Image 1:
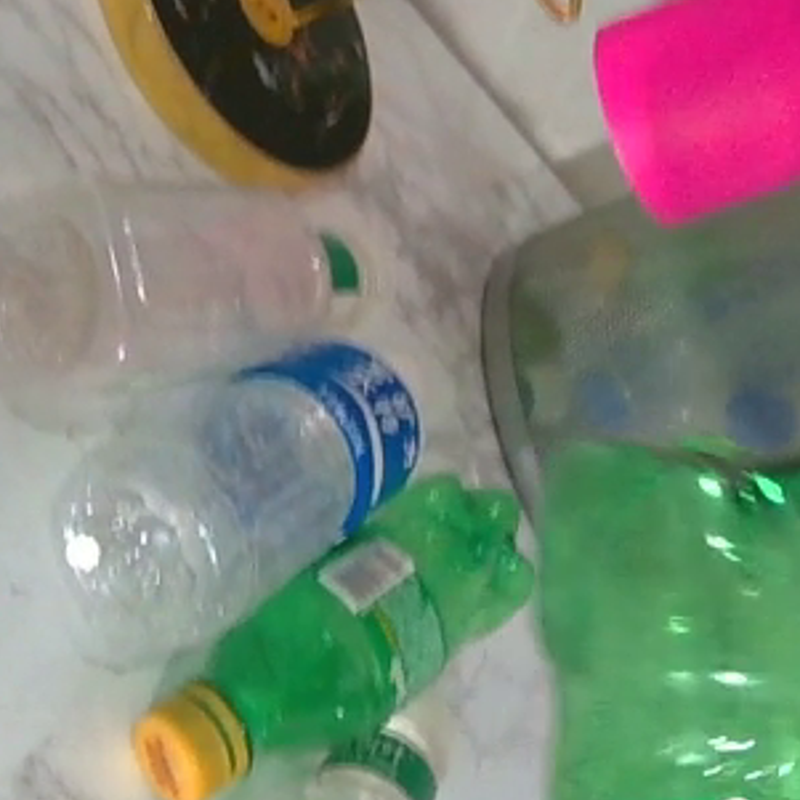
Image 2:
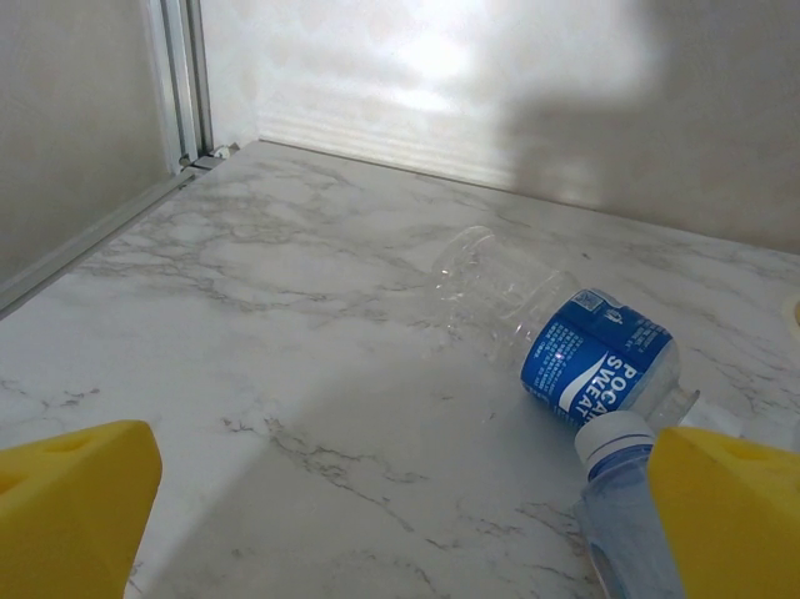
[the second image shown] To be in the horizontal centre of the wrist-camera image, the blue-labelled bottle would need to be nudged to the left.
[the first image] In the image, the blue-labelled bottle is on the left.
